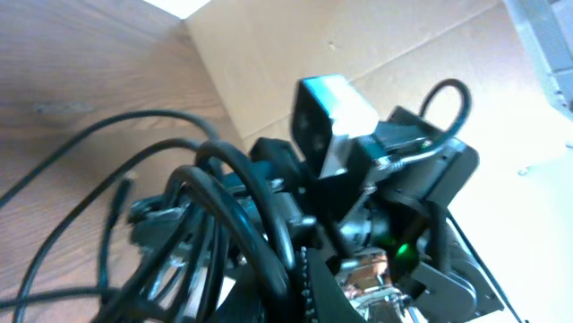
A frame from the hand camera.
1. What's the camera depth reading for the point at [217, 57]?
34.9 inches.
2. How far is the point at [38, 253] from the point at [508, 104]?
37.9 inches.
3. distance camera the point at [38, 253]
12.5 inches.
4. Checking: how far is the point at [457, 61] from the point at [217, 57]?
26.4 inches.
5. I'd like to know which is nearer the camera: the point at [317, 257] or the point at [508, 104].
The point at [317, 257].
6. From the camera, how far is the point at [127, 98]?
21.2 inches.
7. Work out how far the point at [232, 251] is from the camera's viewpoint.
6.7 inches.
